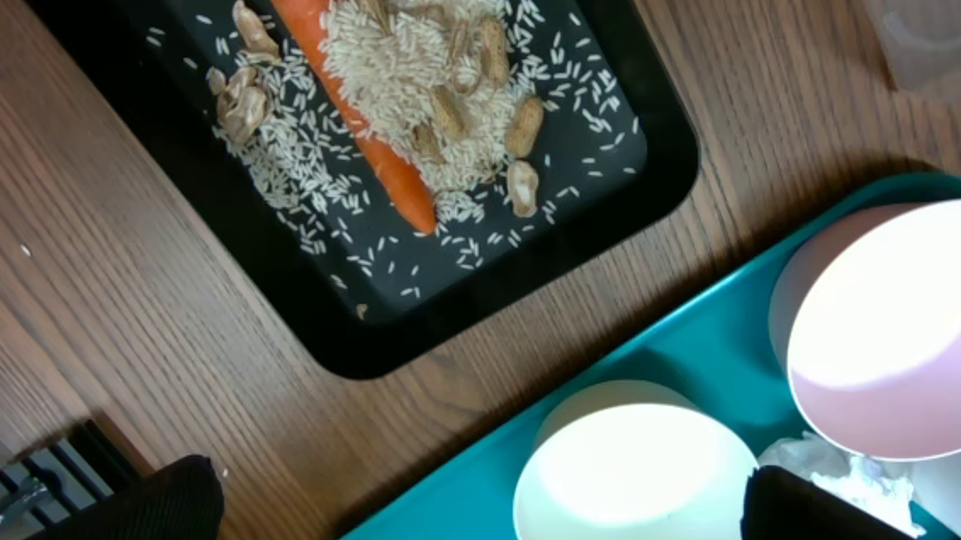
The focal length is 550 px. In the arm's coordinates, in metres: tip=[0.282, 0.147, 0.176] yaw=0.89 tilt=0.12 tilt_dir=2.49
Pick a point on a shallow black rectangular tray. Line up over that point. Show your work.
Shallow black rectangular tray: pixel (99, 16)
Spot straight below the gripper: (484, 237)
Offset right in the image ≈ -0.164 m
Offset up in the image ≈ 0.096 m
Image right, in the arm's axes = (cos(yaw), sin(yaw)) = (cos(0.89), sin(0.89)) = (0.629, 0.777)
Image up, in the arm's axes = (-sin(yaw), cos(yaw)) = (-0.777, 0.629)
Move = offset right * image right + offset up * image up = -0.164 * (0.629, 0.777) + 0.096 * (-0.777, 0.629) = (-0.178, -0.067) m
Goal = tip + move = (0.282, 0.147) + (-0.178, -0.067) = (0.104, 0.080) m
Length of the move = sqrt((-0.178)^2 + (-0.067)^2) = 0.190 m
Lined up already (within 0.02 m)? 0.190 >= 0.02, so no
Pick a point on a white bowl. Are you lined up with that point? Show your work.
White bowl: pixel (630, 488)
Spot straight below the gripper: (484, 237)
Offset right in the image ≈ 0.083 m
Offset up in the image ≈ -0.142 m
Image right, in the arm's axes = (cos(yaw), sin(yaw)) = (cos(0.89), sin(0.89)) = (0.629, 0.777)
Image up, in the arm's axes = (-sin(yaw), cos(yaw)) = (-0.777, 0.629)
Move = offset right * image right + offset up * image up = 0.083 * (0.629, 0.777) + (-0.142) * (-0.777, 0.629) = (0.163, -0.025) m
Goal = tip + move = (0.282, 0.147) + (0.163, -0.025) = (0.445, 0.122) m
Length of the move = sqrt(0.163^2 + (-0.025)^2) = 0.165 m
Lined up (within 0.02 m)? 0.165 >= 0.02, so no
